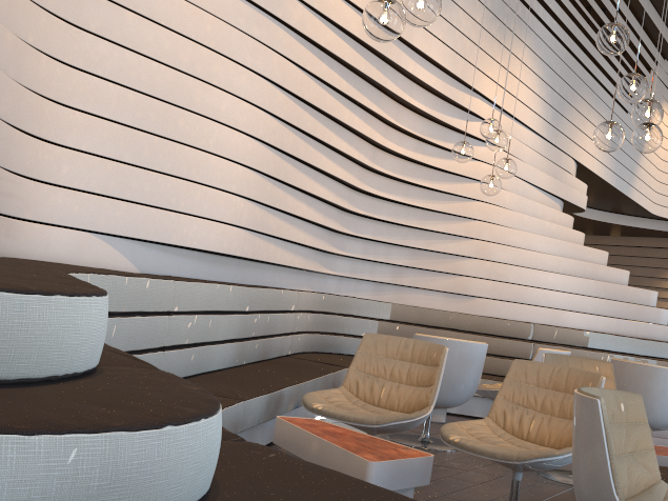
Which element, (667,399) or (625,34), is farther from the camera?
(667,399)

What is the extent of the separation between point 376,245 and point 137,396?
668 centimetres

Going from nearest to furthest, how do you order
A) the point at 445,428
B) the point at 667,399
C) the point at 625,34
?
the point at 445,428, the point at 625,34, the point at 667,399

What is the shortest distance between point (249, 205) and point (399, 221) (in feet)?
9.23

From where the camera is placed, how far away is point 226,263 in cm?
595

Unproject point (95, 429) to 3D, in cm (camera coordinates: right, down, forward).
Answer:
(-36, 27, 142)

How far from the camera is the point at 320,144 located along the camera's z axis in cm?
664

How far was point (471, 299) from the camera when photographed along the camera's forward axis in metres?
8.81

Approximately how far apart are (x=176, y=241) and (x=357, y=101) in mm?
2358

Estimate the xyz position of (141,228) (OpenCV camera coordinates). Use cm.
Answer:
(-98, -11, 477)

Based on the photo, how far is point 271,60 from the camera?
5656 millimetres

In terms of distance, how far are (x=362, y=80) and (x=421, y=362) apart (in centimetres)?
258

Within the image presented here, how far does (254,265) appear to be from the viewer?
6467 mm

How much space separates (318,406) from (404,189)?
12.6 ft

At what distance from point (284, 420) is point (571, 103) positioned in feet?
24.8

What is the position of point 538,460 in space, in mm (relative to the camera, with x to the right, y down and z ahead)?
(898, 924, 4017)

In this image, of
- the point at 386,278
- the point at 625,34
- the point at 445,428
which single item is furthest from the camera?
the point at 386,278

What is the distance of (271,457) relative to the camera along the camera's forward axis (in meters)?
2.28

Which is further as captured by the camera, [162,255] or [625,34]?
[162,255]

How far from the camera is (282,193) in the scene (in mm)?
6256

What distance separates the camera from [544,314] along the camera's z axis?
9057 millimetres

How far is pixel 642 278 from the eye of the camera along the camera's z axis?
56.9ft

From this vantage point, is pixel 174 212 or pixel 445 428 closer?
pixel 445 428
